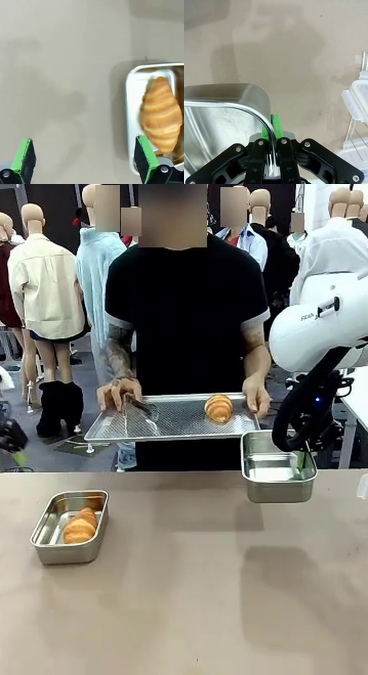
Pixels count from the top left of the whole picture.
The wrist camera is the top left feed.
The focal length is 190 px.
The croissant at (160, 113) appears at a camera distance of 11 in.
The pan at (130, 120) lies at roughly 12 in from the camera.
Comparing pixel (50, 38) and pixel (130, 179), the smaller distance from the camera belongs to pixel (50, 38).
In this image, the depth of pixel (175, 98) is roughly 12 in.
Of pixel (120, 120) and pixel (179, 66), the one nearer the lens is pixel (179, 66).
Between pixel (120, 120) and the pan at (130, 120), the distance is 1 in.
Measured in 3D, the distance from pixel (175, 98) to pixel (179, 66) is 2 in.
